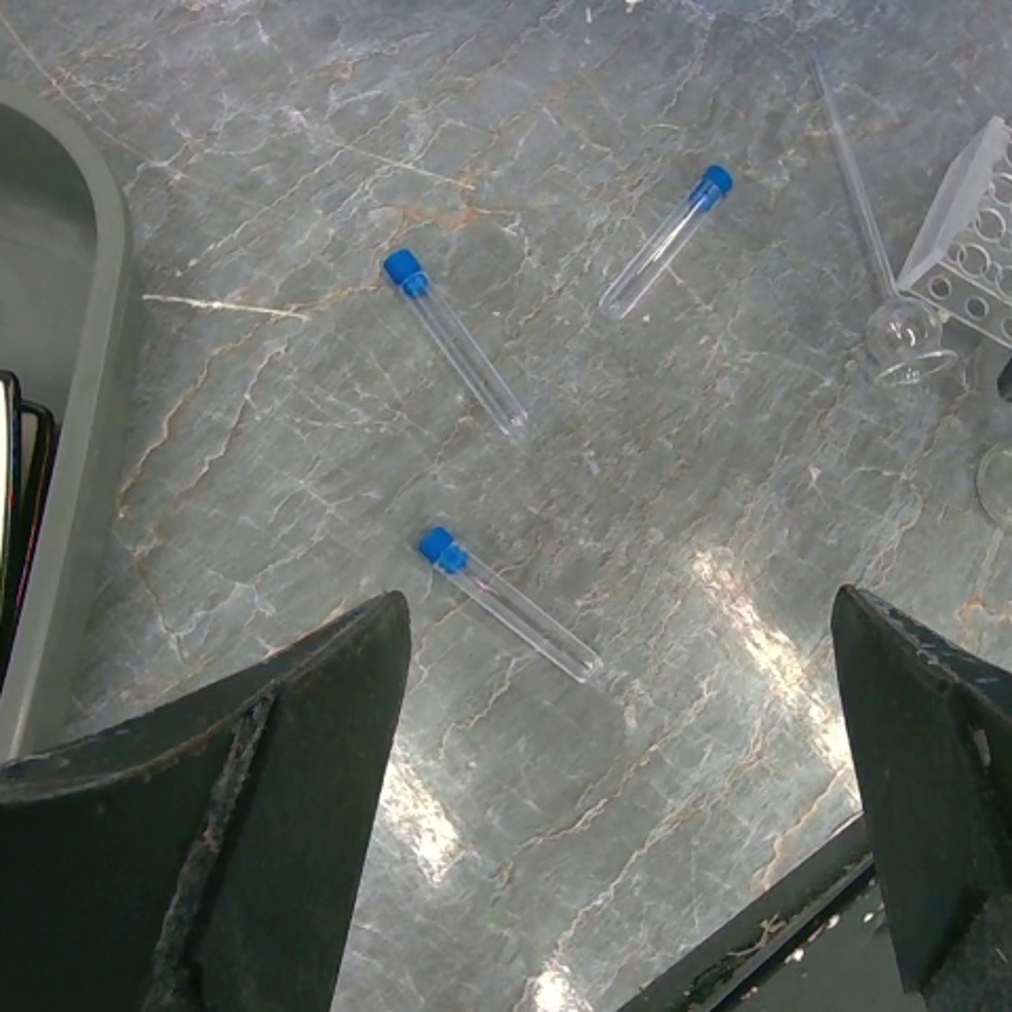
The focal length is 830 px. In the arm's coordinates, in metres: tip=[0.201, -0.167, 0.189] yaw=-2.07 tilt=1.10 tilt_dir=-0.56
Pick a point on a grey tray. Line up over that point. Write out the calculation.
Grey tray: pixel (39, 300)
Where the gripper would land: (567, 654)
Offset right in the picture ~ -0.206 m
Offset up in the picture ~ 0.133 m
Picture right, in the arm's axes = (cos(yaw), sin(yaw)) = (cos(-2.07), sin(-2.07)) = (-0.479, -0.878)
Picture up, in the arm's axes = (-sin(yaw), cos(yaw)) = (0.878, -0.479)
Move = offset right * picture right + offset up * picture up = -0.206 * (-0.479, -0.878) + 0.133 * (0.878, -0.479) = (0.215, 0.117) m
Target = tip + move = (0.201, -0.167) + (0.215, 0.117) = (0.416, -0.050) m
Distance to move = sqrt(0.215**2 + 0.117**2) = 0.245 m
Lined up before moving (within 0.02 m)? 0.245 >= 0.02, so no
